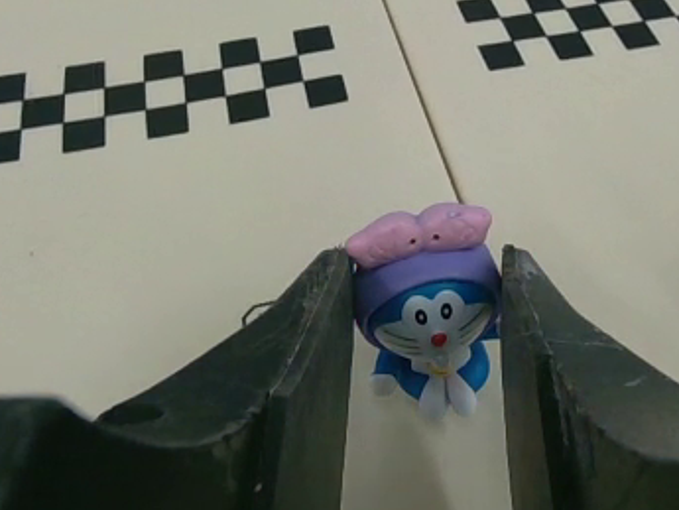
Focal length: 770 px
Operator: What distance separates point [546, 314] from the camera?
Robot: 10.7 centimeters.
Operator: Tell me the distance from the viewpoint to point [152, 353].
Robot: 19.3 centimeters.
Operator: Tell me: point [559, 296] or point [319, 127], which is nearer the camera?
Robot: Point [559, 296].
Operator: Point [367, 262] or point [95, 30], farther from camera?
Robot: Point [95, 30].
